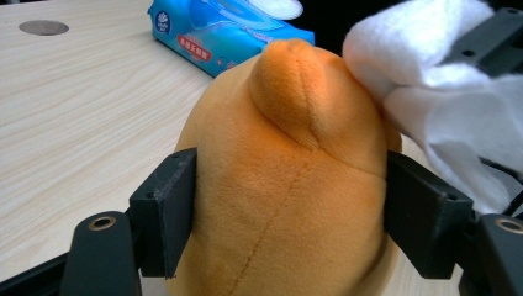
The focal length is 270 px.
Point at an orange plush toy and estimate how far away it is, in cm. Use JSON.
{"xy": [288, 130], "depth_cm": 7.2}
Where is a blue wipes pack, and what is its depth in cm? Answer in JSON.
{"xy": [218, 32], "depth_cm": 29.3}
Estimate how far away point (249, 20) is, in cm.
31.4
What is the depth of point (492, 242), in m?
0.05
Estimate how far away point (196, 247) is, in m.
0.08
